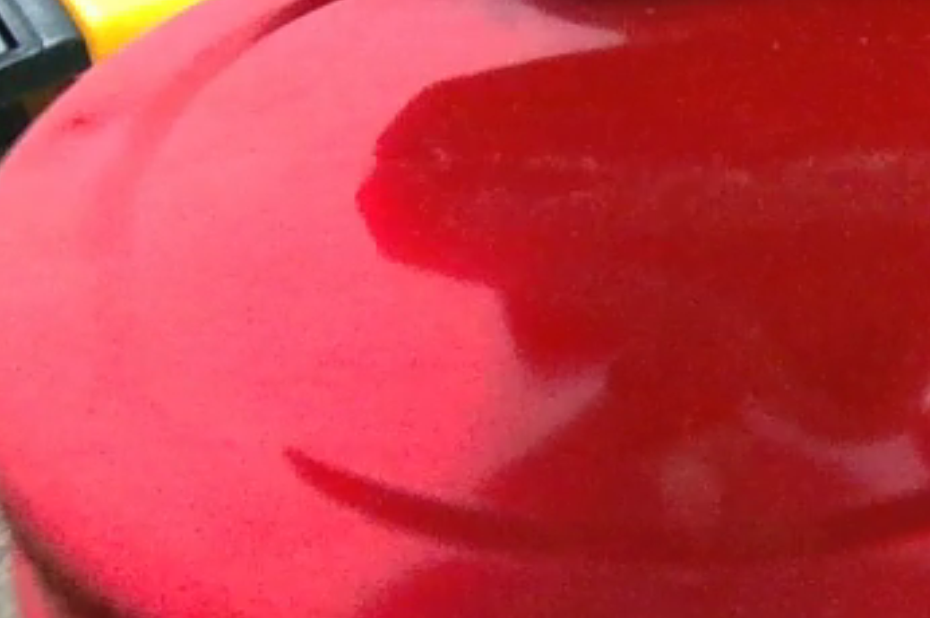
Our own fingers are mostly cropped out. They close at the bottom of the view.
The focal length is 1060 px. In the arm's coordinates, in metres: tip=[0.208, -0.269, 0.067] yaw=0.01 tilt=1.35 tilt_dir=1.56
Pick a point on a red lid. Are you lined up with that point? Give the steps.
Red lid: pixel (705, 361)
Where the gripper would land, going straight down: (630, 613)
Error right in the image ≈ 0.000 m
Error up in the image ≈ -0.022 m (measured parallel to the ground, though from here the point appears above the landing spot)
Image right, in the arm's axes = (cos(yaw), sin(yaw)) = (cos(0.01), sin(0.01)) = (1.000, 0.010)
Image up, in the arm's axes = (-sin(yaw), cos(yaw)) = (-0.010, 1.000)
Move = error right × image right + error up × image up = 0.000 × (1.000, 0.010) + (-0.022) × (-0.010, 1.000) = (0.000, -0.022) m
Goal = tip + move = (0.208, -0.269) + (0.000, -0.022) = (0.208, -0.291) m
Length of the move = √(0.000² + (-0.022)²) = 0.022 m
Lined up (within 0.02 m)? 0.022 ≥ 0.02, so no
